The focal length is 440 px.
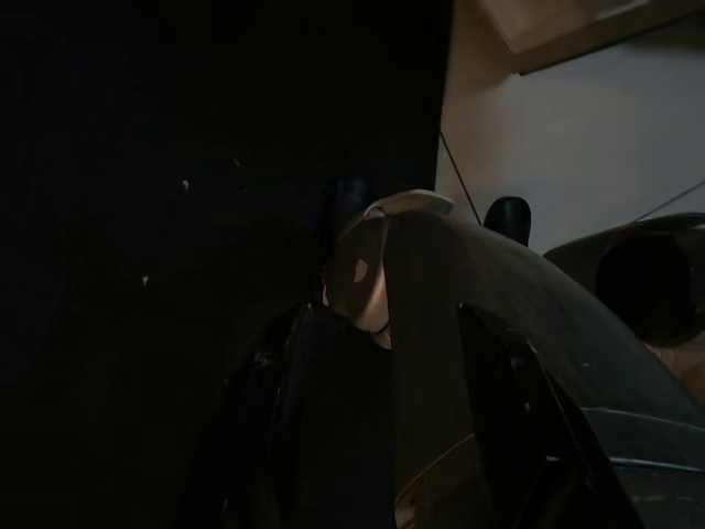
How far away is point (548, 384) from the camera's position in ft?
0.263

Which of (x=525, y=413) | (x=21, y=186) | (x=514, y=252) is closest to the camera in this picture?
(x=525, y=413)

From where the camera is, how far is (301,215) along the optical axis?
2.016 feet

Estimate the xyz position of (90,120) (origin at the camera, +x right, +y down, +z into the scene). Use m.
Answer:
(-0.329, -0.179, 0.543)

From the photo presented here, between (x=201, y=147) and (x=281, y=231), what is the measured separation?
0.500 feet

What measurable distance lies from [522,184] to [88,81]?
60.4cm

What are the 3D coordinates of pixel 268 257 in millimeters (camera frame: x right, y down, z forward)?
(-121, -10, 622)

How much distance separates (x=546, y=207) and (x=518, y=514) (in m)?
0.672

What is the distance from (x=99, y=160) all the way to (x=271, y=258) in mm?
251

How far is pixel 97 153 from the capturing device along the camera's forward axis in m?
0.553

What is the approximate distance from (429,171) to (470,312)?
1.821ft

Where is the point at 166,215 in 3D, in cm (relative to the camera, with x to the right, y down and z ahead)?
(-25.1, -6.5, 58.6)

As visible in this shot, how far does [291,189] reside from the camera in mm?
605

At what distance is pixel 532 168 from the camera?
66.1 centimetres

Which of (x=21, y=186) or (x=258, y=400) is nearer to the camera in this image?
(x=258, y=400)

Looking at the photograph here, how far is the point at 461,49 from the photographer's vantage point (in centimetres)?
60.3

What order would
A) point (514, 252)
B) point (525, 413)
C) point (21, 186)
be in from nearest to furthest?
point (525, 413) → point (514, 252) → point (21, 186)

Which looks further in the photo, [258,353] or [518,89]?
[518,89]

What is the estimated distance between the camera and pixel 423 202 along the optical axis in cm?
34.8

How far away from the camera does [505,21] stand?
521 millimetres

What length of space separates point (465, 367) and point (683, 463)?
0.052 meters

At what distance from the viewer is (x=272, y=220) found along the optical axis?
24.05 inches

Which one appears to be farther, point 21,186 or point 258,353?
point 21,186
